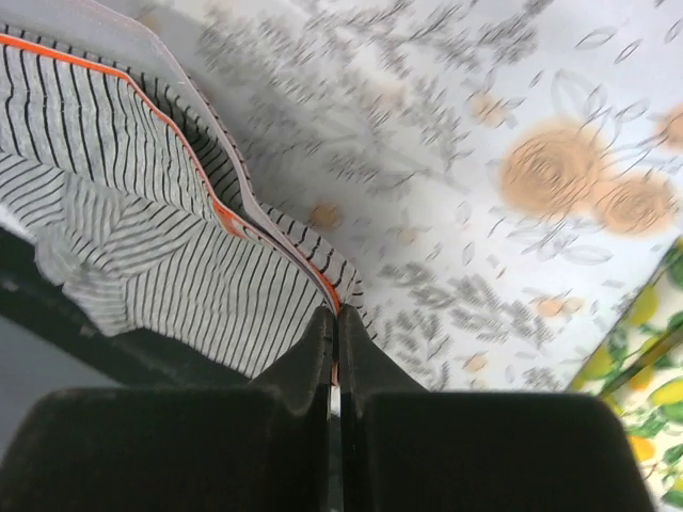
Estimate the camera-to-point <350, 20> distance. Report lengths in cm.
18.5
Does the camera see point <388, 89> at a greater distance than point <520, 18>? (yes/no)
Yes
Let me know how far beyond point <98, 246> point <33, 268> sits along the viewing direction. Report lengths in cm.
5.6
